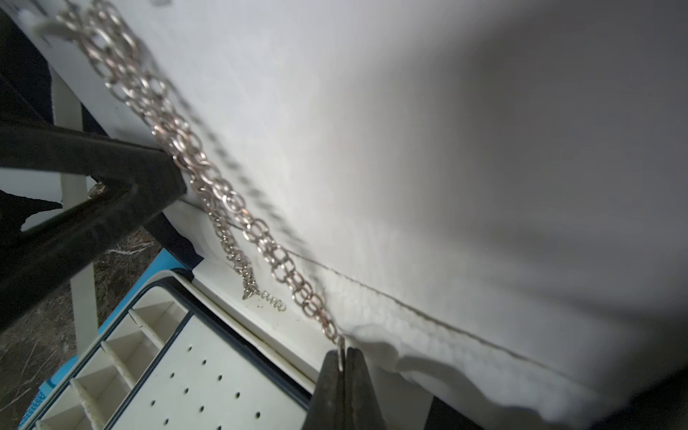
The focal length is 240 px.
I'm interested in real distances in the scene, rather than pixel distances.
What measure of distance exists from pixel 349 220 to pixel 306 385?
0.091m

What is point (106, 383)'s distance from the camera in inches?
5.85

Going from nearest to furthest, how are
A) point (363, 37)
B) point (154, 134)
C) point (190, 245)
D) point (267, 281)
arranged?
point (363, 37) → point (154, 134) → point (267, 281) → point (190, 245)

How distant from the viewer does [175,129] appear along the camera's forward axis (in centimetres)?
7.1

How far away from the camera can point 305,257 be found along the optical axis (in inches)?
3.41

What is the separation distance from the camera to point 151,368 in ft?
0.455

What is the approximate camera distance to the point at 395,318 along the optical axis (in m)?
0.077

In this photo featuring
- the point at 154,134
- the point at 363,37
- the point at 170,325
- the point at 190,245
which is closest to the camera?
the point at 363,37

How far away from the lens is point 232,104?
0.054 m

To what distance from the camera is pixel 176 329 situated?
0.484 feet

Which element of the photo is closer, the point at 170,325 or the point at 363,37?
the point at 363,37

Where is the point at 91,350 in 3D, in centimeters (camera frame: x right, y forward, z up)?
(-16.9, 16.2, -8.2)

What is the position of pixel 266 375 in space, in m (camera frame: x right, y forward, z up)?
(-0.037, 0.118, -0.071)

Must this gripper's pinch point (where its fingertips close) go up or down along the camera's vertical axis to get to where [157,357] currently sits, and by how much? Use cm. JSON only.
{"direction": "down", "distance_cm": 2.4}

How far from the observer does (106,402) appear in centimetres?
14.2

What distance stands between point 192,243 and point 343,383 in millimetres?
147

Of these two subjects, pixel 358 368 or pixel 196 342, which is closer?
pixel 358 368

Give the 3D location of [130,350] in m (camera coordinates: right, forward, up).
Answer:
(-0.136, 0.155, -0.078)

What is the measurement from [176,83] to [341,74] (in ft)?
0.162

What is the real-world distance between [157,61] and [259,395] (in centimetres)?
12.6

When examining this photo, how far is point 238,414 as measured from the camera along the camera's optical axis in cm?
11.1

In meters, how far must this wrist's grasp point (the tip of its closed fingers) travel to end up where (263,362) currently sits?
0.051

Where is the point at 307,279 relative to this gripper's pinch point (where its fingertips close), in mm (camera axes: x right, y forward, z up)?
(-14, 1, 29)

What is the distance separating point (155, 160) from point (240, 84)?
4.7 cm

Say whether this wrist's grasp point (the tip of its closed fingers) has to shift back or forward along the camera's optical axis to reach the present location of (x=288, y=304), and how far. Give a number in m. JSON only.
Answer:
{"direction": "forward", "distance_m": 0.036}

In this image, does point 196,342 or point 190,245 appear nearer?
point 196,342

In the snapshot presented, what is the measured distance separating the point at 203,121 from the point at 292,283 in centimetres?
6.3
